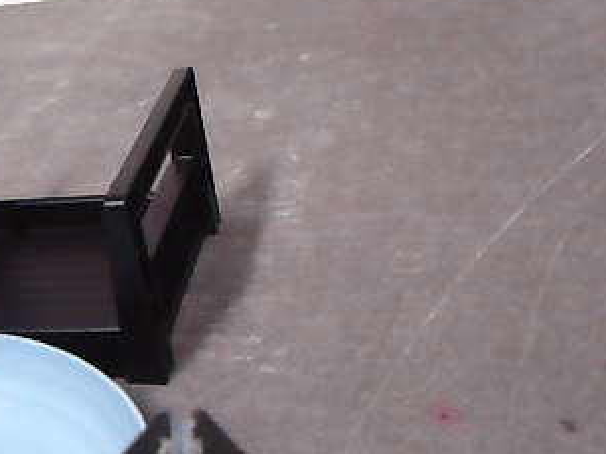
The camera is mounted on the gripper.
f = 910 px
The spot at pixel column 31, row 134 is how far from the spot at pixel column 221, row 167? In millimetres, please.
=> About 145 millimetres
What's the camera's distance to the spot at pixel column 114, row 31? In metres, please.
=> About 0.701 metres
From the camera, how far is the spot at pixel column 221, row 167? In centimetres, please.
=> About 48.4 centimetres
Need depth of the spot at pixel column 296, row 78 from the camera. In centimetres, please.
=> About 57.5 centimetres
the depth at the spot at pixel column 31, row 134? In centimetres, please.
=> About 55.3 centimetres
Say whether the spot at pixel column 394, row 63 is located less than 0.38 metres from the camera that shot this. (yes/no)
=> No
